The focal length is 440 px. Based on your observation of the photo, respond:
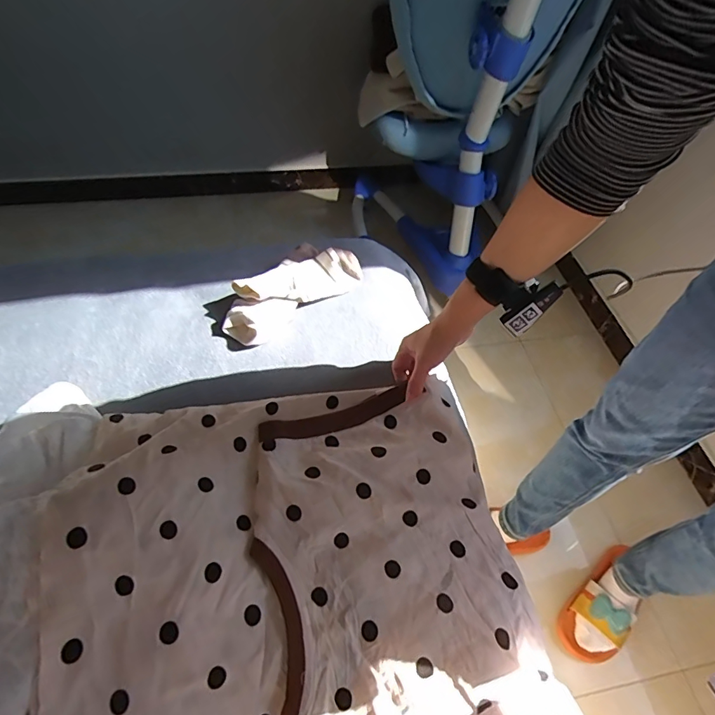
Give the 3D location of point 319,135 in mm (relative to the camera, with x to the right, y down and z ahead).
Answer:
(-133, -779, 1536)

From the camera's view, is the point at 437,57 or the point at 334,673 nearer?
the point at 334,673

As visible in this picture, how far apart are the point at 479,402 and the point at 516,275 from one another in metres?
0.763

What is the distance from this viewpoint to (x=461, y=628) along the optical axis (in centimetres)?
42.2

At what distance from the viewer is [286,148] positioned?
1.520m

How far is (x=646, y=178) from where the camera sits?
1.190ft

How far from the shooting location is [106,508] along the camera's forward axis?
400 mm

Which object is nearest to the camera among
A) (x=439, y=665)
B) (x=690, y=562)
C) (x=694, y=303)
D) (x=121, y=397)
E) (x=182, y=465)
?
(x=439, y=665)

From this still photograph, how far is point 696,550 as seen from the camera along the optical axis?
2.227 feet

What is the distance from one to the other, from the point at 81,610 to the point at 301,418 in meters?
0.277

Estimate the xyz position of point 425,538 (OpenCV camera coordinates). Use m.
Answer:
(0.073, 0.196, 0.474)

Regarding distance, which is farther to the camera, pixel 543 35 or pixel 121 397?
pixel 543 35

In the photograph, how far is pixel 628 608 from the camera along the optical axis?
86.6cm

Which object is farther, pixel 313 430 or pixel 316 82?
pixel 316 82

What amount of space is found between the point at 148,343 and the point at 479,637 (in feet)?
1.763

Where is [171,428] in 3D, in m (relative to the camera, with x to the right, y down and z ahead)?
(-0.210, 0.080, 0.494)

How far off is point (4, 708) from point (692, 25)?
653 mm

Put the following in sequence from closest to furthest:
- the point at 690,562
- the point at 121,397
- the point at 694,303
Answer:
the point at 694,303 → the point at 121,397 → the point at 690,562

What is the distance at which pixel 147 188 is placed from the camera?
1.599 m

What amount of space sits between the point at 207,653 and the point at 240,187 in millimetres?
1514

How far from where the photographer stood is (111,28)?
0.718 m

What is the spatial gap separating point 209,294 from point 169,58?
0.619m

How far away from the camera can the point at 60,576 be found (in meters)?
0.363
